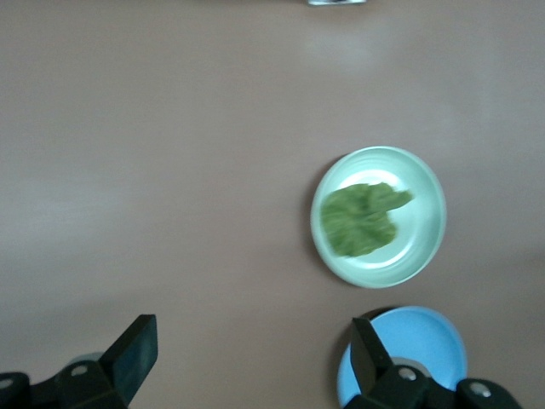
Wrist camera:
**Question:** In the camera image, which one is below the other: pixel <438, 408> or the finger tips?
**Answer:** Pixel <438, 408>.

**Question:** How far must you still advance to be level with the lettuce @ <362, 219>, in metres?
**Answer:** 0.310 metres.

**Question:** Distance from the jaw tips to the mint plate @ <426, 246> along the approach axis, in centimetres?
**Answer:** 32.5 centimetres.

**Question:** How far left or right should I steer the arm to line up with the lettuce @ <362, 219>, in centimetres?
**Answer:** Right by 13.4 centimetres.

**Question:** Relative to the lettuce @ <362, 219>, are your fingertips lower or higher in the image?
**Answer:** Lower.

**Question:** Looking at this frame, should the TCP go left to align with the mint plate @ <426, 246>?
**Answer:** No.

